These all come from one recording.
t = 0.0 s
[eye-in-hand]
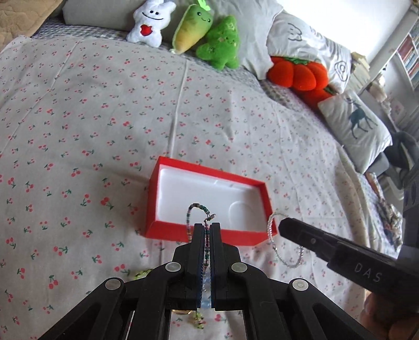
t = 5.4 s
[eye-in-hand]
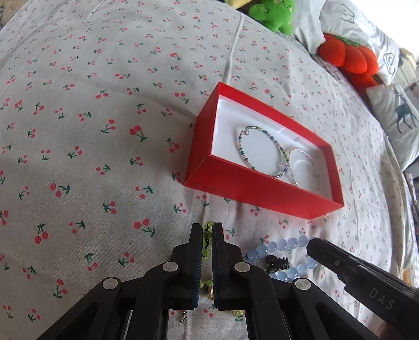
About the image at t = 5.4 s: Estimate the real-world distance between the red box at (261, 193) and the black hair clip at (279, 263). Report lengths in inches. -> 2.9 in
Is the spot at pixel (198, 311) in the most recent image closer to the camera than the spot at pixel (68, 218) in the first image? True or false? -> True
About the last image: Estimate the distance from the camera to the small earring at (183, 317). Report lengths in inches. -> 4.9 in
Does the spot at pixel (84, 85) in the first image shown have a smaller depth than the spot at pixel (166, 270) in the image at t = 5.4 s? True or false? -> False
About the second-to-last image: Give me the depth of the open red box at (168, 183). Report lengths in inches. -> 9.8 in
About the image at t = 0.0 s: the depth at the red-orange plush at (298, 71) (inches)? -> 28.6 in
